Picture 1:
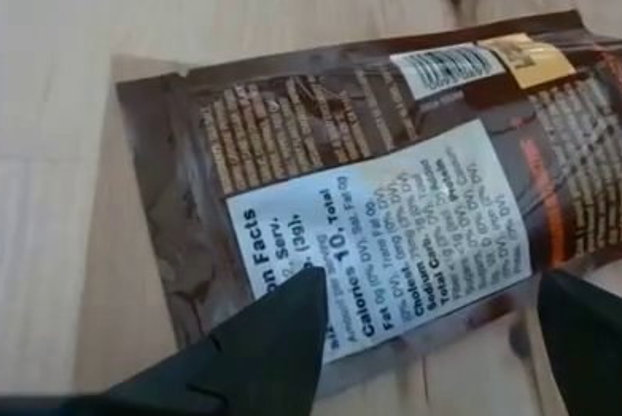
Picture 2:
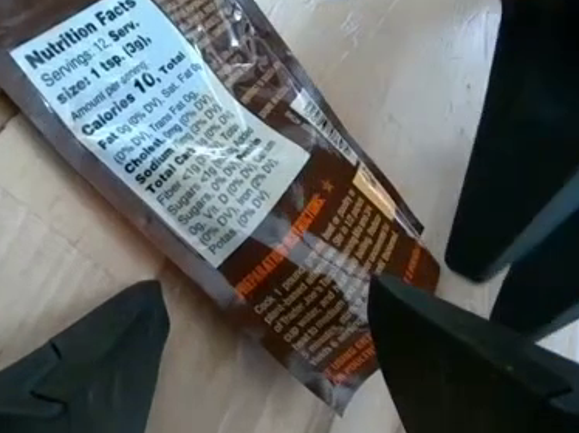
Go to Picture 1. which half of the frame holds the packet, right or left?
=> right
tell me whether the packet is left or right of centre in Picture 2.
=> left
